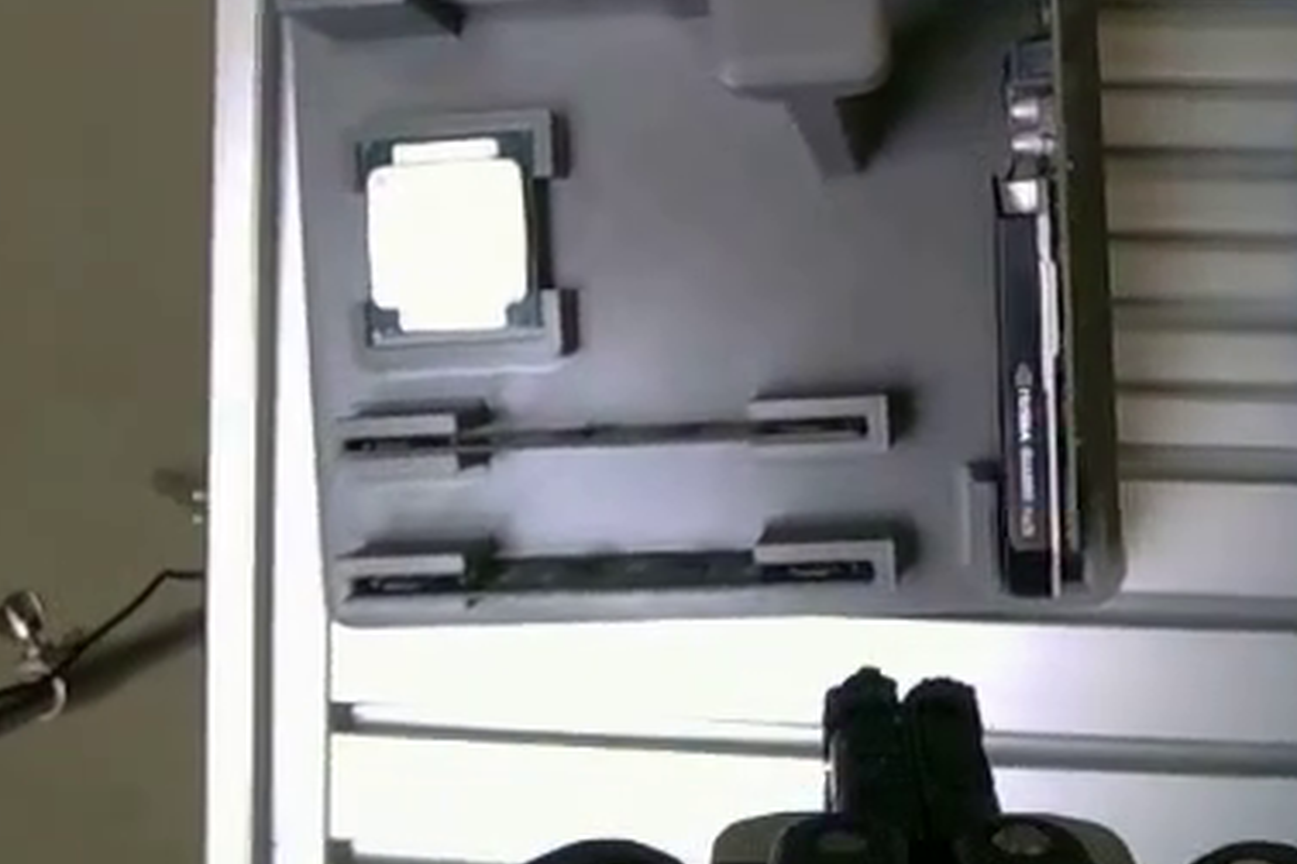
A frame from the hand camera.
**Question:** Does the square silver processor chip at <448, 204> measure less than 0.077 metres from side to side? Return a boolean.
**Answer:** True

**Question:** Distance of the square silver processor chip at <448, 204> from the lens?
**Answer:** 0.351 metres

